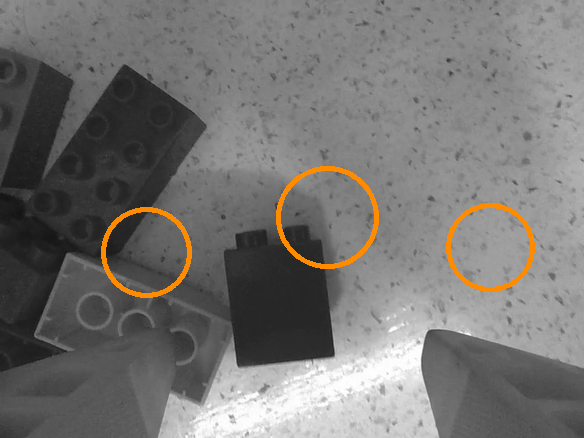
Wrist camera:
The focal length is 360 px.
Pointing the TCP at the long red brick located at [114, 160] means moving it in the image up.
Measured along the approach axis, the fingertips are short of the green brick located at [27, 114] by 6.1cm.
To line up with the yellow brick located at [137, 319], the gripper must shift left.
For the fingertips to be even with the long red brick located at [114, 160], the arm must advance 5.2cm.
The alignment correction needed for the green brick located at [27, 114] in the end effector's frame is 9.8cm to the left and 4.9cm up.
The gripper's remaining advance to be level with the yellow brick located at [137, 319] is 2.8cm.
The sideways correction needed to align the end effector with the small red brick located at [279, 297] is 0.6cm to the left.
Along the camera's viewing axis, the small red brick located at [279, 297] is 11.2cm out.
